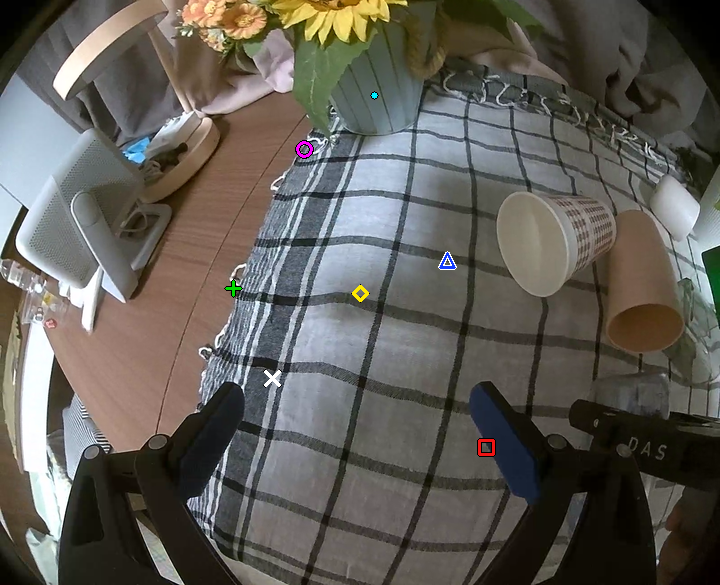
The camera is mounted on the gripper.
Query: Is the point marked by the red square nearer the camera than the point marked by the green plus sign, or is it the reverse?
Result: the point marked by the red square
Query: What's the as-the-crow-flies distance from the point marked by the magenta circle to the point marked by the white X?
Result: 25.3 cm
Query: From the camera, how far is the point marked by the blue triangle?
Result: 20.2 cm
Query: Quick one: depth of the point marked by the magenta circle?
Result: 28.4 cm
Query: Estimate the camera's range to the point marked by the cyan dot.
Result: 21.2 cm
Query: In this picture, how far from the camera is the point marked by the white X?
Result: 19.6 cm
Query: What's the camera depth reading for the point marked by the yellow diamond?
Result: 20.4 cm
